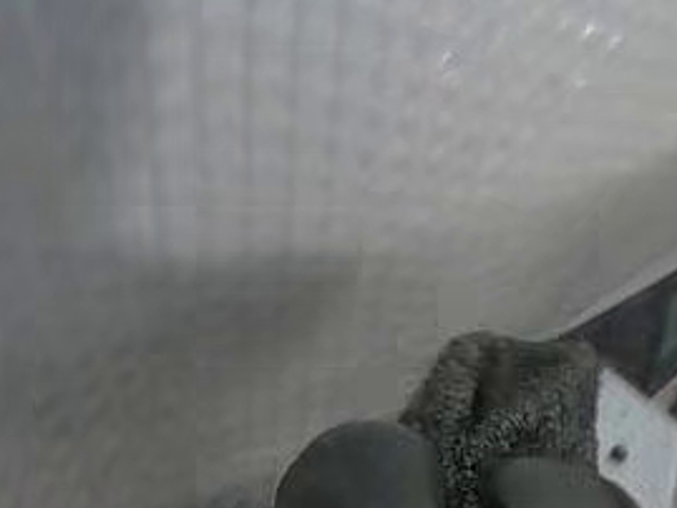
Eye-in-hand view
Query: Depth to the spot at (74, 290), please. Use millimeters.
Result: 181 millimeters.
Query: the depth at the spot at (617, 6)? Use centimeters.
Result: 21.4 centimeters.
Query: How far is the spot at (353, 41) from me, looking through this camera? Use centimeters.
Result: 17.9 centimeters.
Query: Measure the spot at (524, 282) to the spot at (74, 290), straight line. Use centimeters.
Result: 15.4 centimeters.
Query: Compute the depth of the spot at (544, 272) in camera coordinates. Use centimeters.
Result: 30.4 centimeters.
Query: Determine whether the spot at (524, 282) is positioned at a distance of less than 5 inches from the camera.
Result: Nope.
